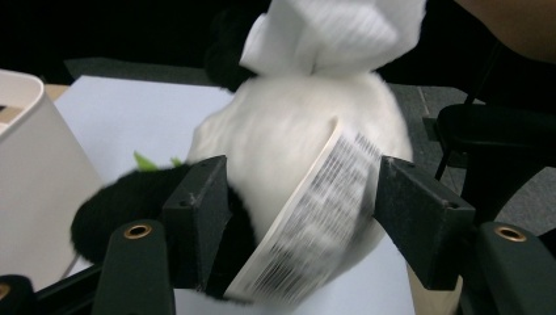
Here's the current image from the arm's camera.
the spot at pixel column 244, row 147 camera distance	5.2 inches
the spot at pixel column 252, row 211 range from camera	5.0 inches
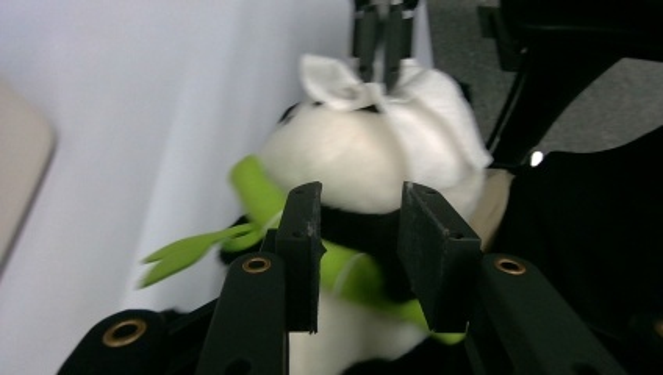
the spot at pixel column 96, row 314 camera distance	9.0 inches
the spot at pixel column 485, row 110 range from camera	45.6 inches
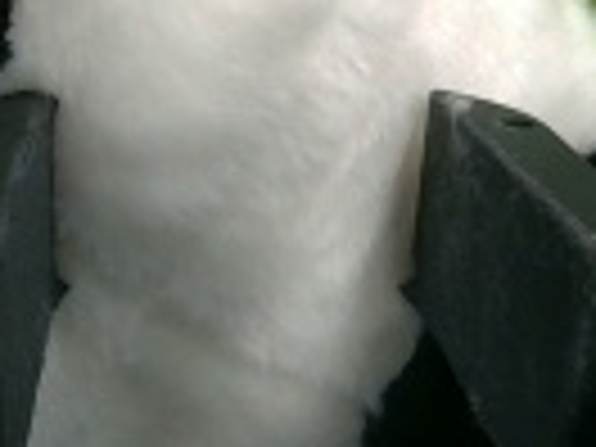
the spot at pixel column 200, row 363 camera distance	4.1 inches
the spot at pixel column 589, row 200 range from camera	3.0 inches
